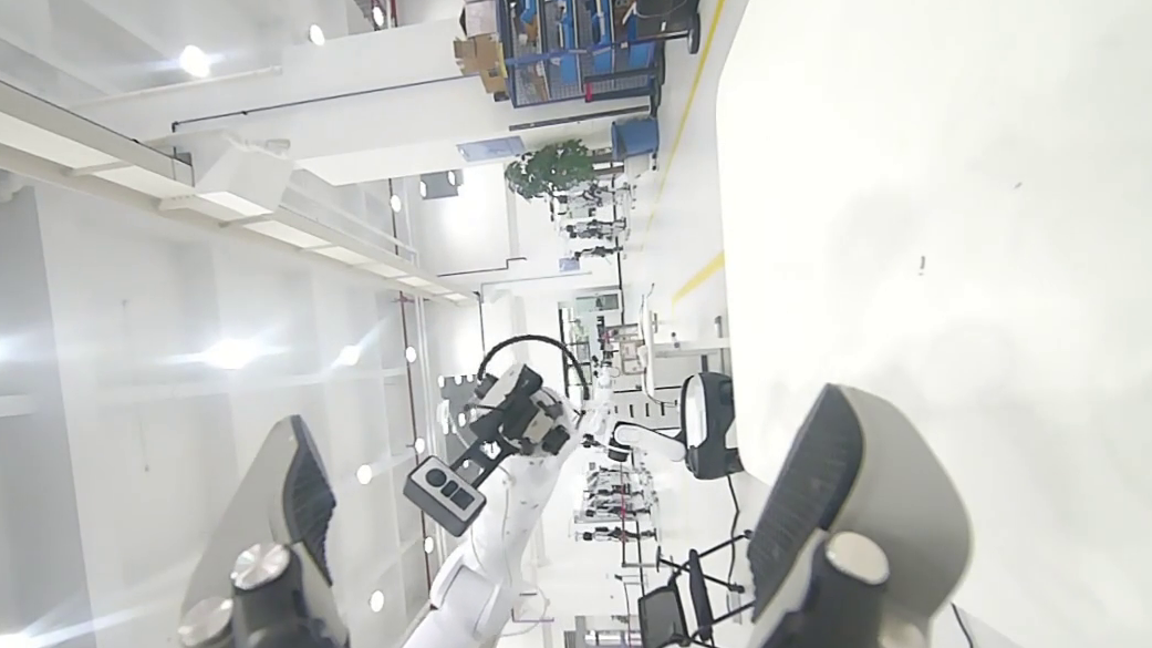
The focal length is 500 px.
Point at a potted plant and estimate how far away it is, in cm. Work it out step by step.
Location: (554, 167)
Edges: (507, 180), (591, 159)
Size in pixels = √((591 − 507)² + (180 − 159)²) = 87 px
Real size ≈ 108.7 cm
Depth = focal length × real size / size in pixels = 500 × 108.7 / 87 = 624.7 cm
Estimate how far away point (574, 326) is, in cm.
815.3
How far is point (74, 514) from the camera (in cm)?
511.7
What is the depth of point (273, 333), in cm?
726.1
